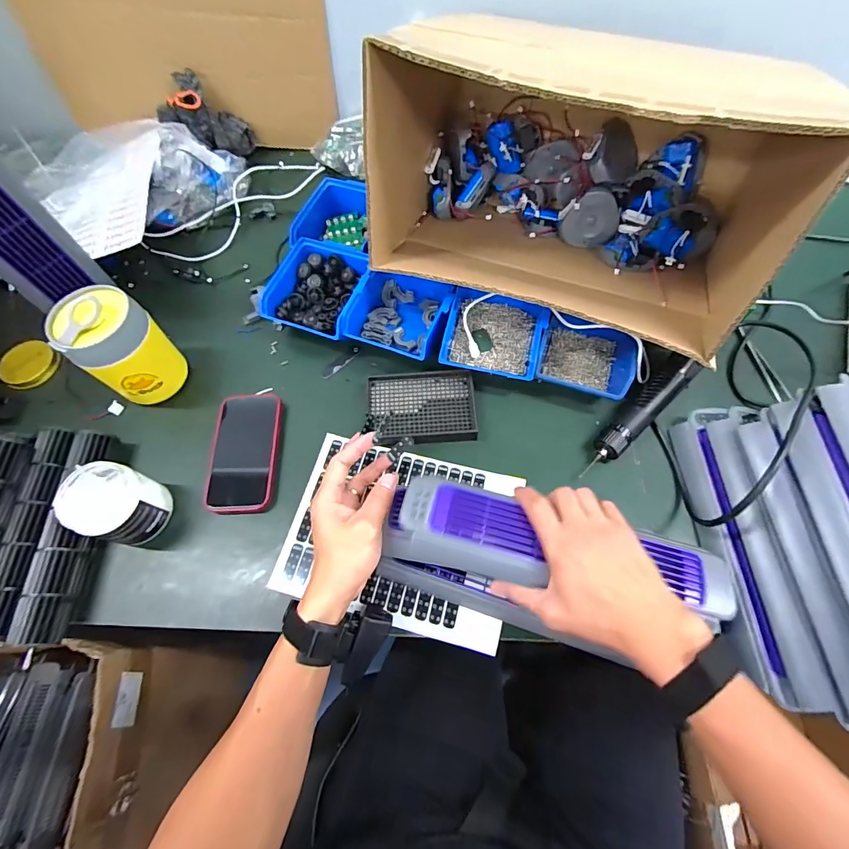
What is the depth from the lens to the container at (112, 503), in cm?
46.3
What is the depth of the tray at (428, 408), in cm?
52.8
